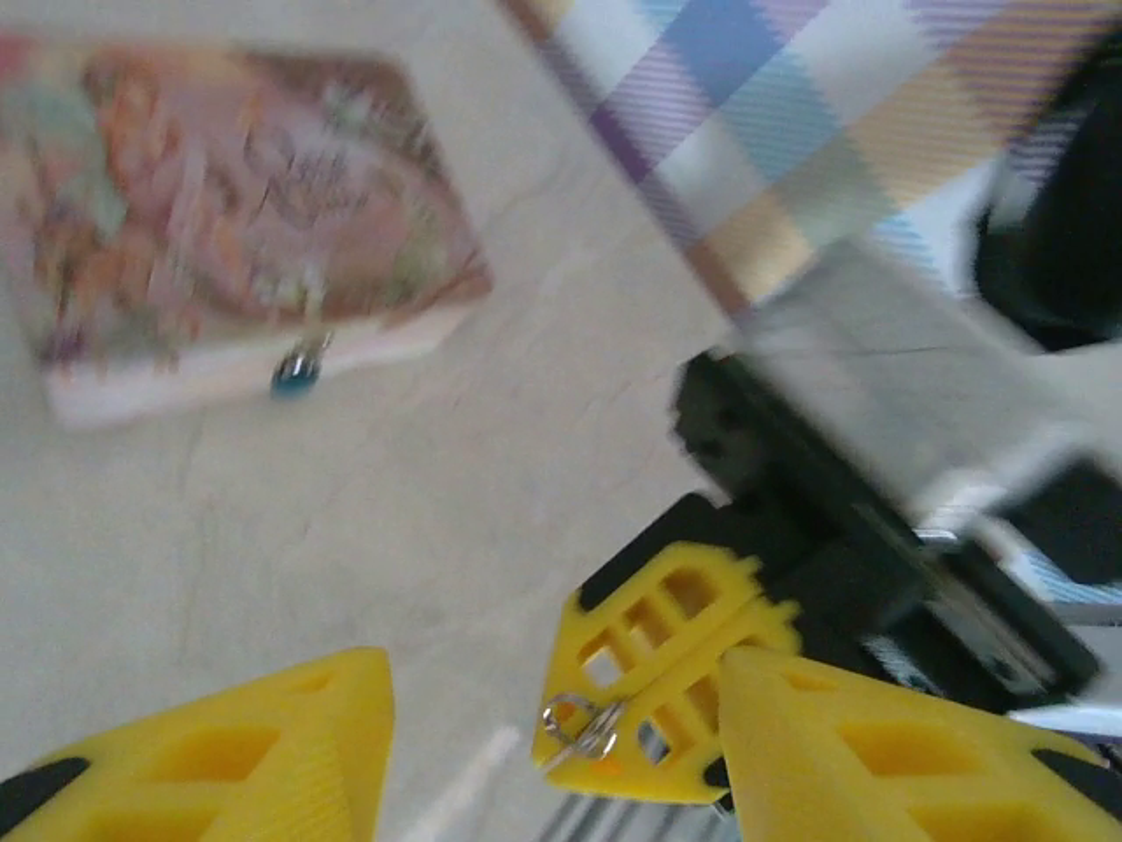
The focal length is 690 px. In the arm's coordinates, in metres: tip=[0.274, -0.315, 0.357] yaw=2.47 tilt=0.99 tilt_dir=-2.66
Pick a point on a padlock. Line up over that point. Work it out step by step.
Padlock: at (295, 371)
Spot straight below the gripper: (210, 715)
Gap right in the picture ≈ 0.006 m
Gap up in the picture ≈ 0.180 m
Picture right, in the arm's axes = (cos(yaw), sin(yaw)) = (cos(2.47), sin(2.47)) = (-0.783, 0.622)
Picture up, in the arm's axes = (-sin(yaw), cos(yaw)) = (-0.622, -0.783)
Move = gap right × picture right + gap up × picture up = 0.006 × (-0.783, 0.622) + 0.180 × (-0.622, -0.783) = (-0.117, -0.137) m
Target = tip + move = (0.274, -0.315) + (-0.117, -0.137) = (0.157, -0.452) m
Distance to move = √((-0.117)² + (-0.137)²) = 0.180 m
Lined up to begin with (within 0.02 m)? 0.180 ≥ 0.02, so no
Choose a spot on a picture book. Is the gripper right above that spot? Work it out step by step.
Picture book: at (211, 193)
Spot straight below the gripper: (210, 715)
Gap right in the picture ≈ -0.056 m
Gap up in the picture ≈ 0.248 m
Picture right, in the arm's axes = (cos(yaw), sin(yaw)) = (cos(2.47), sin(2.47)) = (-0.783, 0.622)
Picture up, in the arm's axes = (-sin(yaw), cos(yaw)) = (-0.622, -0.783)
Move = gap right × picture right + gap up × picture up = -0.056 × (-0.783, 0.622) + 0.248 × (-0.622, -0.783) = (-0.110, -0.229) m
Target = tip + move = (0.274, -0.315) + (-0.110, -0.229) = (0.164, -0.544) m
Distance to move = √((-0.110)² + (-0.229)²) = 0.254 m
Lined up (within 0.02 m)? 0.254 ≥ 0.02, so no
